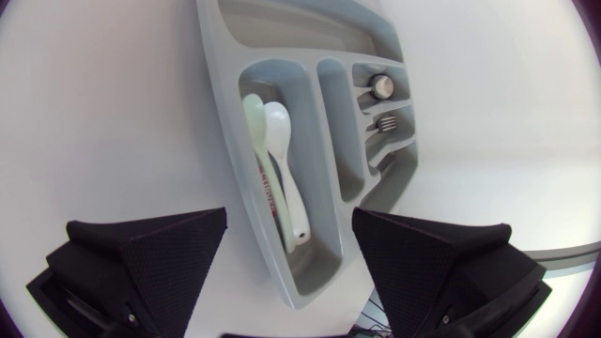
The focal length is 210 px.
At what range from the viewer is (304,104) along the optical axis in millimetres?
152

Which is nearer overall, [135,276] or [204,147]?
[135,276]

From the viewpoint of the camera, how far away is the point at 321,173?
164mm

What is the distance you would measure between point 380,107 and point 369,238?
0.256m

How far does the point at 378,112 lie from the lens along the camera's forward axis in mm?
288

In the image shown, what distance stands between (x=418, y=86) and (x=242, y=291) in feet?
1.945

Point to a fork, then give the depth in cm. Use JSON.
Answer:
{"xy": [387, 122], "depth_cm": 34.2}

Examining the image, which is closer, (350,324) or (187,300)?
(187,300)

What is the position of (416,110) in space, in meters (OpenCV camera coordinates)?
(0.346, -0.133, 0.511)

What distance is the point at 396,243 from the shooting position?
0.061m

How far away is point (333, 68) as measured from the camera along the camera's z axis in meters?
0.173

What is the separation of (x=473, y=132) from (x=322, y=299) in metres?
0.543

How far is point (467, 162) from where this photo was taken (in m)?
0.449

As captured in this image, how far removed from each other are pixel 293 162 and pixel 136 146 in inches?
4.66

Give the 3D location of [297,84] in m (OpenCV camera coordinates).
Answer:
(0.004, -0.053, 0.149)

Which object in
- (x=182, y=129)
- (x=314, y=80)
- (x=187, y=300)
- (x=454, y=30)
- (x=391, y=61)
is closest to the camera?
(x=187, y=300)

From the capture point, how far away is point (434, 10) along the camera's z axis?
1.186ft

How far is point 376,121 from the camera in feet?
1.049

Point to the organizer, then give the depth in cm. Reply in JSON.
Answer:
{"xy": [222, 103], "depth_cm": 10.6}
